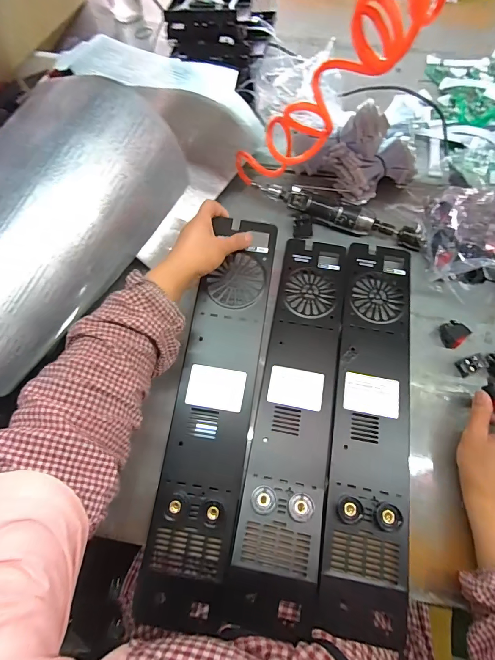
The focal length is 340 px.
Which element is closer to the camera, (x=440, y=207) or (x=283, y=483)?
(x=283, y=483)

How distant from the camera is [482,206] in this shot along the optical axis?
1.606 ft

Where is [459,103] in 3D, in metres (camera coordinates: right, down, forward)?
(0.409, -0.438, 0.655)

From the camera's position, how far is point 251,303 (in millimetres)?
457

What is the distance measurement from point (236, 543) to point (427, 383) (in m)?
0.323

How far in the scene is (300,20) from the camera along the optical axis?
2.641 ft

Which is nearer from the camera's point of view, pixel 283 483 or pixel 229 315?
pixel 283 483

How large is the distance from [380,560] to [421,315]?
0.324 m

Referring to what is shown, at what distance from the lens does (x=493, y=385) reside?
1.381 ft

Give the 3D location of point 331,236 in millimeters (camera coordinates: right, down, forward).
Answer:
(139, -155, 561)

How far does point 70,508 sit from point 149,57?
717 mm

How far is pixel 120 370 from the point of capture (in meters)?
0.327

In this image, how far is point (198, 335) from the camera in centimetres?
44.9

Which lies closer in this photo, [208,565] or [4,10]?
[208,565]

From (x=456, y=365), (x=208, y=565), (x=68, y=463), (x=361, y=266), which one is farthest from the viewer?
(x=361, y=266)

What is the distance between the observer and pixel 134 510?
1.401 feet

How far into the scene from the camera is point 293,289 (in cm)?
51.6

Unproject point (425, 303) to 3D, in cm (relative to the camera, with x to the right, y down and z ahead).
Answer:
(26.9, -4.0, 51.2)

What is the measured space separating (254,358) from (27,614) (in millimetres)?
306

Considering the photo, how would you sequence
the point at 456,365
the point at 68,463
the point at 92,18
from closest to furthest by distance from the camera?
1. the point at 68,463
2. the point at 456,365
3. the point at 92,18

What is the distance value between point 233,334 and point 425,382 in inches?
10.84

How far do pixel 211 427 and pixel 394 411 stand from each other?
0.239 meters

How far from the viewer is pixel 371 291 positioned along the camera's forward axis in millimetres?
511
